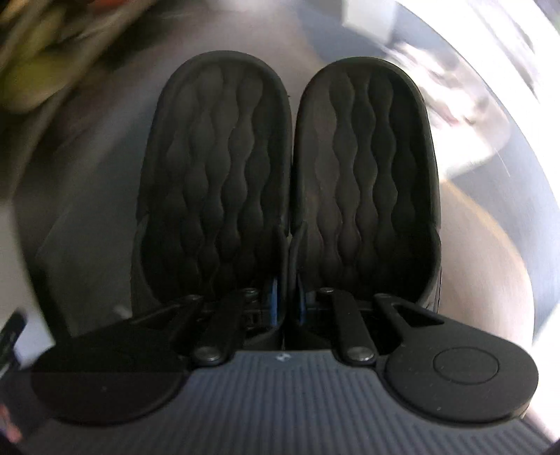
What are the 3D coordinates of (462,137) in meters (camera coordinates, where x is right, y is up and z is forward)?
(0.335, 0.179, 0.385)

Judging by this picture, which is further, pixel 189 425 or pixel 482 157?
pixel 482 157

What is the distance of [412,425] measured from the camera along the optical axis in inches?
1.43

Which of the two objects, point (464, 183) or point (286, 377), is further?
point (464, 183)

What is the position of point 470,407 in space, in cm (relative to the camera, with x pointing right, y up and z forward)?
(3.9, -3.7, 3.5)

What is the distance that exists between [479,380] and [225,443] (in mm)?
57

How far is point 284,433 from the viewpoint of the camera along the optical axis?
0.038 metres

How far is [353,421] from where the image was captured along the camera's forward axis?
4.0 centimetres

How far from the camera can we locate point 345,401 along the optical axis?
46mm

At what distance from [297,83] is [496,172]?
43.4cm

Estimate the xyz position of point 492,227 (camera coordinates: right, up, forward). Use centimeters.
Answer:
(38.4, 0.9, 37.0)

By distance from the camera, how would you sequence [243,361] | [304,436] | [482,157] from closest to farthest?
[304,436] → [243,361] → [482,157]

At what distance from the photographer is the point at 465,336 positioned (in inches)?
2.30

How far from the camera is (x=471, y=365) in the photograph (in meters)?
0.047

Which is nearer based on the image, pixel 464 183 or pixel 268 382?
pixel 268 382

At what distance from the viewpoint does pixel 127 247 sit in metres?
0.505

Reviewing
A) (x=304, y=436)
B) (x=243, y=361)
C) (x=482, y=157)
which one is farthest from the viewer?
(x=482, y=157)

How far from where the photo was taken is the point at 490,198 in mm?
372

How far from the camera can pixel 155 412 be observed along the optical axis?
1.56 inches

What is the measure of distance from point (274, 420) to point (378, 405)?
22 millimetres

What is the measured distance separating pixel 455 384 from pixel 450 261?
42.2 centimetres

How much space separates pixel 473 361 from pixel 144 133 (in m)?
0.657

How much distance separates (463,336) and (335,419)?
46 millimetres
